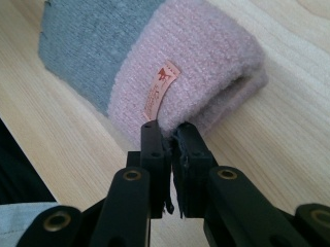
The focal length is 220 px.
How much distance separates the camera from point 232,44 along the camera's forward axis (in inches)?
3.68

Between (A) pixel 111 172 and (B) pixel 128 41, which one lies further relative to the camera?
(A) pixel 111 172

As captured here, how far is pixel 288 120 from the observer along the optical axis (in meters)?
0.145

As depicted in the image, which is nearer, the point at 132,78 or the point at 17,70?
the point at 132,78

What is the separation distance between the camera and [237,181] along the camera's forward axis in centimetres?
6.8

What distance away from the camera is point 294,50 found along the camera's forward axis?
146 mm

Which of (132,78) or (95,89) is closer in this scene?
(132,78)

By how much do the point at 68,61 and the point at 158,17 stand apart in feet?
0.302

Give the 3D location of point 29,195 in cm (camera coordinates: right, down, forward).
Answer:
(-12.7, 6.7, 20.0)

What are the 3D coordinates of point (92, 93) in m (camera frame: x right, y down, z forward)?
(-0.055, -0.023, 0.166)

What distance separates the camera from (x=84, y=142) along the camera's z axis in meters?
0.177

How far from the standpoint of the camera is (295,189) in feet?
0.464

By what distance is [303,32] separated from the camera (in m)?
0.146

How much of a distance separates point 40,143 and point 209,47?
16.5cm

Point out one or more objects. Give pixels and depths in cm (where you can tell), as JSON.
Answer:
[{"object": "knitted cloth", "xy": [188, 57], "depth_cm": 9.8}, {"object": "small pink tag", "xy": [160, 88]}]

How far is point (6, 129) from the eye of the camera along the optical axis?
0.224m
